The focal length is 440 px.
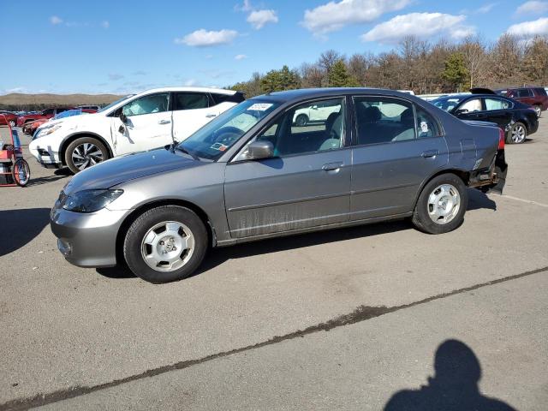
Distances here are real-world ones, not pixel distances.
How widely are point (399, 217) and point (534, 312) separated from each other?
1.79 metres

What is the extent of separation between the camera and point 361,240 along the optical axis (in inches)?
197

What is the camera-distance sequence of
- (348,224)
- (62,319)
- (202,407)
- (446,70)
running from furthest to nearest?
(446,70) → (348,224) → (62,319) → (202,407)

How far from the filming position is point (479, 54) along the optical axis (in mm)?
57375

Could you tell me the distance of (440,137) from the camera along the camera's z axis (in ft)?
16.2

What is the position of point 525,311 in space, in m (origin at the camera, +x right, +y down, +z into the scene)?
(1.92, 0.81, 3.37)

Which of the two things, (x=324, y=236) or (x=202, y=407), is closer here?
(x=202, y=407)

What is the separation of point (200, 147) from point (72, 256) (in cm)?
160

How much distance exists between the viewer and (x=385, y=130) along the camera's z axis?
472 cm

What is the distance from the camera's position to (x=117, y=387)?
2.60m

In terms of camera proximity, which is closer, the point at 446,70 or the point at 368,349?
the point at 368,349

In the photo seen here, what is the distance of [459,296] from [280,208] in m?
1.73

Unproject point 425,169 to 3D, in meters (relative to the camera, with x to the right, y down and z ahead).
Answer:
(1.65, -0.39, 4.80)

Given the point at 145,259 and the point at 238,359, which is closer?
the point at 238,359

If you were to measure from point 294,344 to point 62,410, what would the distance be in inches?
56.5

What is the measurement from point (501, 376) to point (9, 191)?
27.9 ft

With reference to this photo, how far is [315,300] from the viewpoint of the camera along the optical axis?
11.8 feet

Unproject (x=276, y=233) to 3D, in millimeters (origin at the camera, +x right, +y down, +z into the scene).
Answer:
(29, 271, 4289)

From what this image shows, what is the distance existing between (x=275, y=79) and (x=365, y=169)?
196 ft

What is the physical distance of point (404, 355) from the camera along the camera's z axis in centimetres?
284

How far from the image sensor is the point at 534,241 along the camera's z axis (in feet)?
16.0

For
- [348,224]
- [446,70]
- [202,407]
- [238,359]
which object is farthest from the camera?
[446,70]

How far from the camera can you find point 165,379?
2658 millimetres
